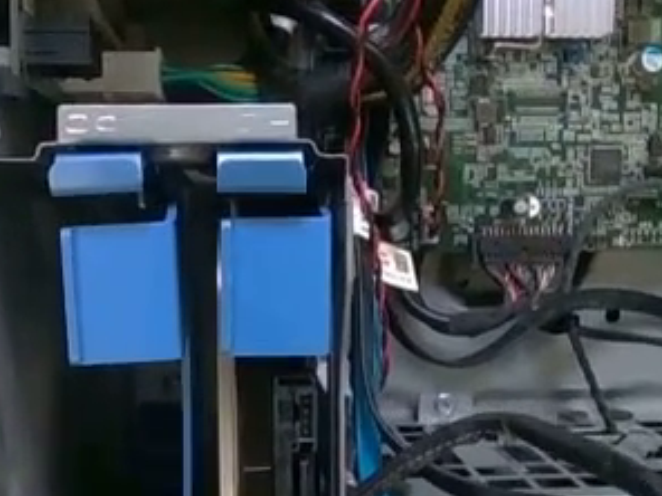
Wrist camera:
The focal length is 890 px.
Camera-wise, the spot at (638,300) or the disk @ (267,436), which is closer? the disk @ (267,436)
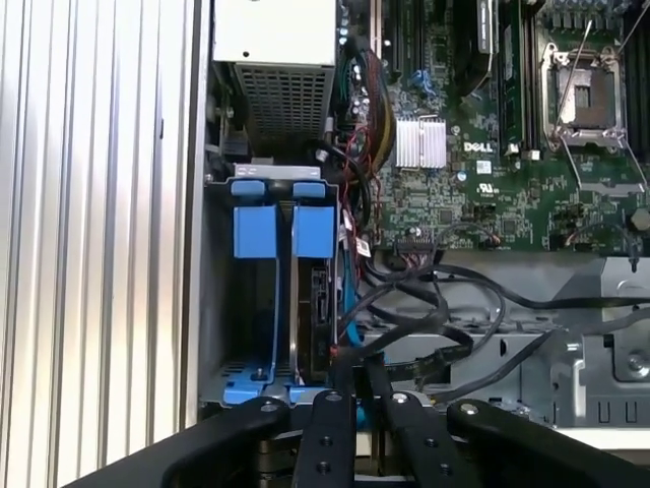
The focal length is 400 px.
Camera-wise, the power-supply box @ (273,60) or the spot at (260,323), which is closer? the power-supply box @ (273,60)
